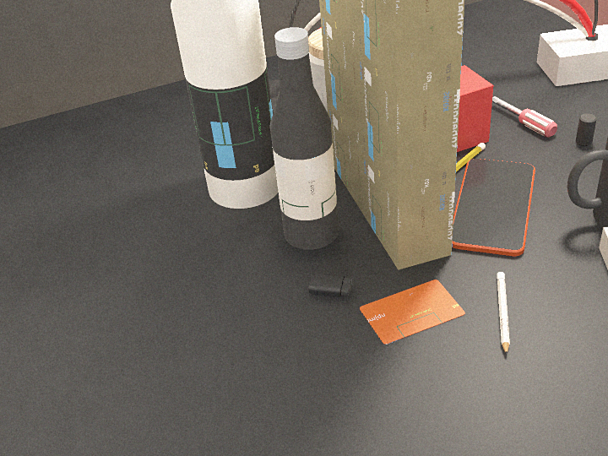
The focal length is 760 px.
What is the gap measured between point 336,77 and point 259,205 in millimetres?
173

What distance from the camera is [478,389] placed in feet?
2.121

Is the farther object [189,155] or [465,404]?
[189,155]

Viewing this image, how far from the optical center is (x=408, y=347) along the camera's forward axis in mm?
689

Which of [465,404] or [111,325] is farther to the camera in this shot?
[111,325]

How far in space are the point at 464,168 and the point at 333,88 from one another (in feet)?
0.621

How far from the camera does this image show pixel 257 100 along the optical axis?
80.1 centimetres

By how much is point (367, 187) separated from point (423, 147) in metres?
0.124

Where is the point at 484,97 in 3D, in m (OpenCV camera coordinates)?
(0.211, -0.153, 0.890)

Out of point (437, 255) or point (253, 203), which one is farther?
point (253, 203)

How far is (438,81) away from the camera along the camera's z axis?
25.51 inches

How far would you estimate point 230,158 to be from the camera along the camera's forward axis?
829 millimetres

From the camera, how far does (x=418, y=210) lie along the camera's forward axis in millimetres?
729

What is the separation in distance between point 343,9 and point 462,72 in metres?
0.245

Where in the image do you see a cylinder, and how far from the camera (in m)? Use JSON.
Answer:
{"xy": [586, 129], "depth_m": 0.895}

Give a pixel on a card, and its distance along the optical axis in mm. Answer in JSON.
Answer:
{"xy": [411, 312], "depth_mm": 722}

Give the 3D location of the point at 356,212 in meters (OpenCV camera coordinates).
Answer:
(0.059, -0.018, 0.849)

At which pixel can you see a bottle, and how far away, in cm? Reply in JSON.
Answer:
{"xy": [302, 149], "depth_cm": 72.6}

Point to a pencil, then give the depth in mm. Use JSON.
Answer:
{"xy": [503, 312], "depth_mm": 704}

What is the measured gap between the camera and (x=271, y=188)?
87.5 cm

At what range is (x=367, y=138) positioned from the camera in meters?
0.755
